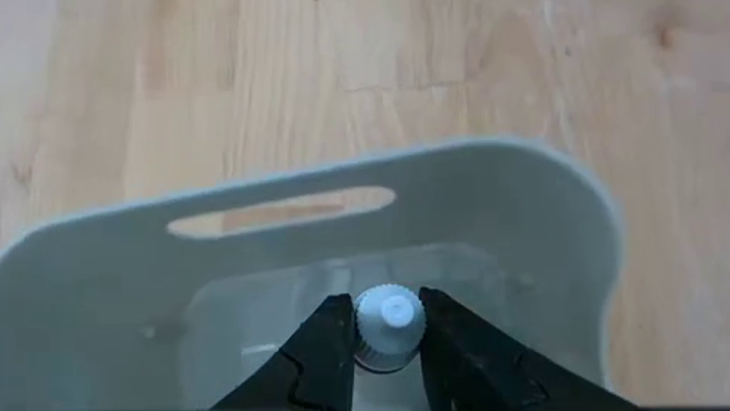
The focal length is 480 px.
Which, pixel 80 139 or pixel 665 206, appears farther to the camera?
pixel 80 139

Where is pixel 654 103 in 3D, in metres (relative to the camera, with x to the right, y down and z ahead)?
(0.095, -0.034, 0.164)

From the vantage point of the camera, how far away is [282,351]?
0.246 feet

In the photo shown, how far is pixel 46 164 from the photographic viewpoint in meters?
0.201

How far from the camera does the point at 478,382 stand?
0.231 feet

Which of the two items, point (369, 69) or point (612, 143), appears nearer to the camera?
point (612, 143)

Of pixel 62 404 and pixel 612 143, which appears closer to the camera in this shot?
pixel 62 404

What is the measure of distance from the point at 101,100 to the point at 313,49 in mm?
97

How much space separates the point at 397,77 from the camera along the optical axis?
18.1 cm

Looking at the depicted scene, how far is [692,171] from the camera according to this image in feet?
0.516

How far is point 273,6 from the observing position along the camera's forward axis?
198 millimetres

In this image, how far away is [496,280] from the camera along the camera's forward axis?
15.4 centimetres

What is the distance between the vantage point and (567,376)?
0.223ft

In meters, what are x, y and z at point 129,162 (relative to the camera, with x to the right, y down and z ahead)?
(-0.098, -0.018, 0.193)

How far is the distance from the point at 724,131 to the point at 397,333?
0.443 ft

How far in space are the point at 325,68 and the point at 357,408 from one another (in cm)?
12.5
